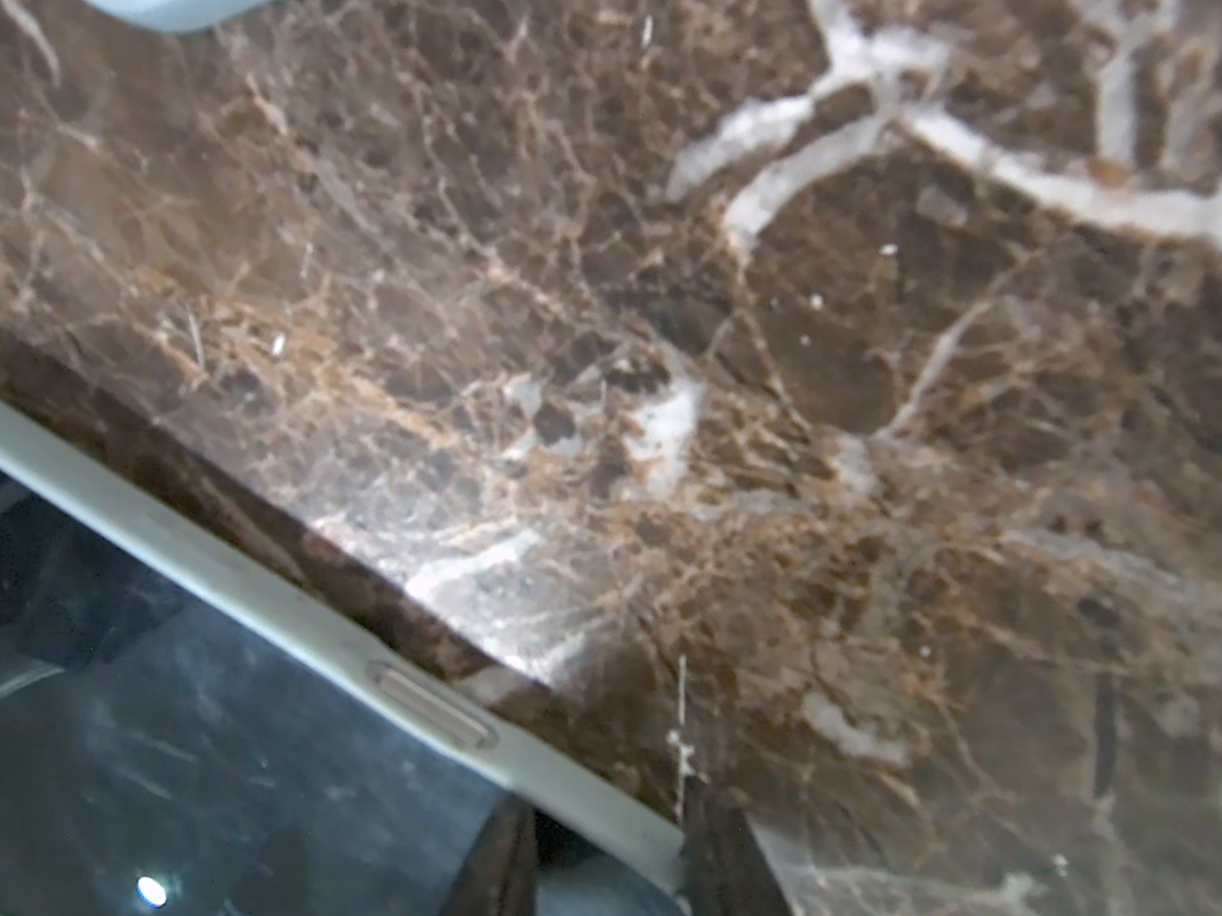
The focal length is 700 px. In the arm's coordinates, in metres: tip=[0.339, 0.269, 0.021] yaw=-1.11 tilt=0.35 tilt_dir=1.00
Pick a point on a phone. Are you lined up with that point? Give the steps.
Phone: at (159, 767)
Where the gripper would land: (608, 829)
Offset right in the image ≈ -0.068 m
Offset up in the image ≈ 0.002 m
Image right, in the arm's axes = (cos(yaw), sin(yaw)) = (cos(-1.11), sin(-1.11)) = (0.445, -0.896)
Image up, in the arm's axes = (-sin(yaw), cos(yaw)) = (0.896, 0.445)
Move = offset right × image right + offset up × image up = -0.068 × (0.445, -0.896) + 0.002 × (0.896, 0.445) = (-0.028, 0.062) m
Goal = tip + move = (0.339, 0.269) + (-0.028, 0.062) = (0.311, 0.331) m
Length of the move = √((-0.028)² + 0.062²) = 0.068 m
Lined up (within 0.02 m)? 0.068 ≥ 0.02, so no
